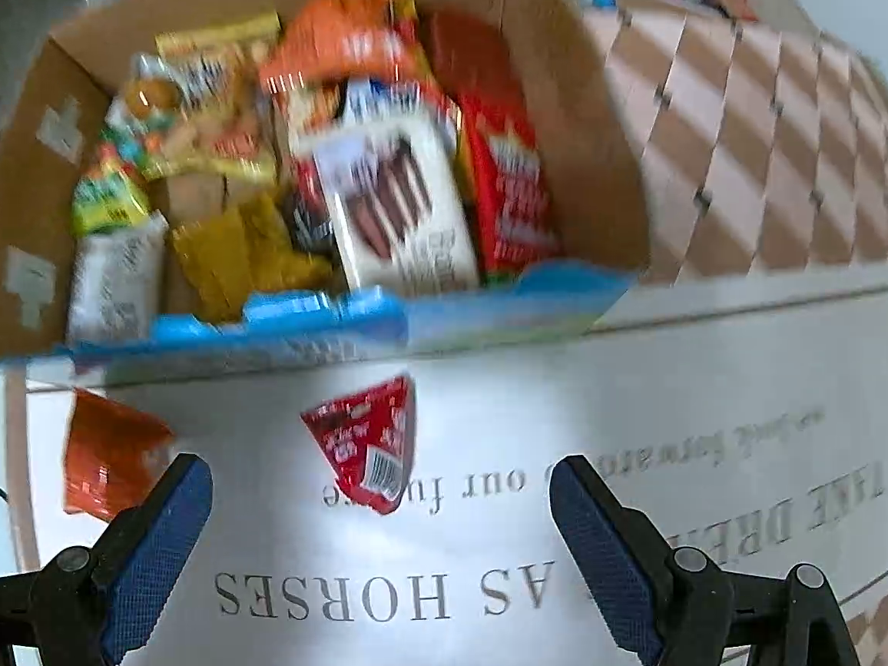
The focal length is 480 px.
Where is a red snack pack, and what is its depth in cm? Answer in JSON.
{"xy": [370, 446], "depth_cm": 23.5}
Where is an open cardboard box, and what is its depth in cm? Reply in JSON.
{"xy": [22, 210], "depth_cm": 24.3}
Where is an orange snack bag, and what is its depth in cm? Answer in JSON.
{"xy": [105, 462], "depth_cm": 24.1}
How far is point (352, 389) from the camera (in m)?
0.260
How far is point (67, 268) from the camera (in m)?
0.283
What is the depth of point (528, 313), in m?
0.164
